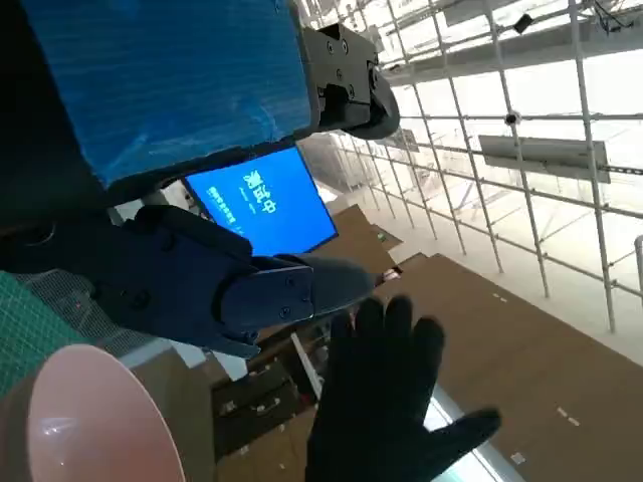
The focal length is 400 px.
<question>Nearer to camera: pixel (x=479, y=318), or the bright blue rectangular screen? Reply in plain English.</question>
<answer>The bright blue rectangular screen.</answer>
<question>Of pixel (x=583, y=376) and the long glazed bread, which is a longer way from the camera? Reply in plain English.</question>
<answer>I can't answer that: there isn't a long glazed bread in the photo.</answer>
